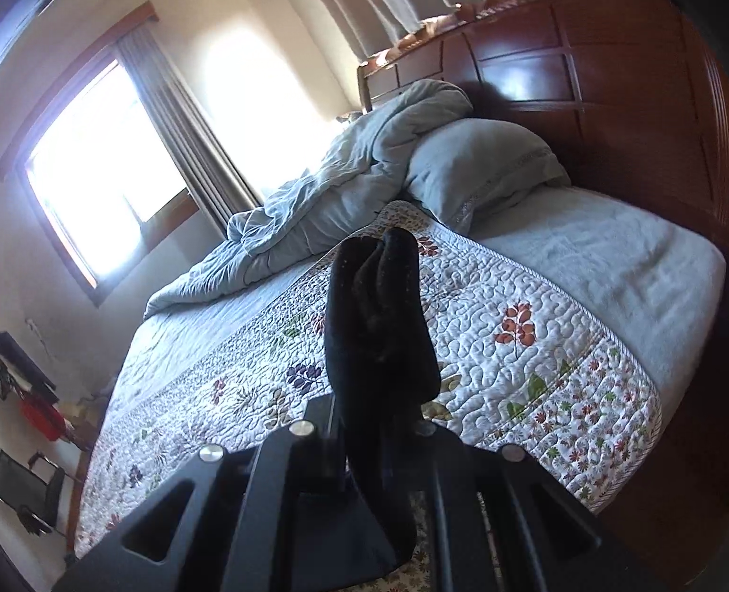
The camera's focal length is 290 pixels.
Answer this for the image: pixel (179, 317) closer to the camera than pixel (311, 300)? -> no
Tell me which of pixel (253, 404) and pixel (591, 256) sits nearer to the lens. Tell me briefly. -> Of pixel (253, 404) and pixel (591, 256), nearest the camera position is pixel (591, 256).
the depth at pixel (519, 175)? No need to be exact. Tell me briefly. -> The camera is separated from pixel (519, 175) by 59 centimetres.
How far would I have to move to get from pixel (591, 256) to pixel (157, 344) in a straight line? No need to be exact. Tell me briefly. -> The segment joining pixel (591, 256) and pixel (157, 344) has a length of 167 centimetres.
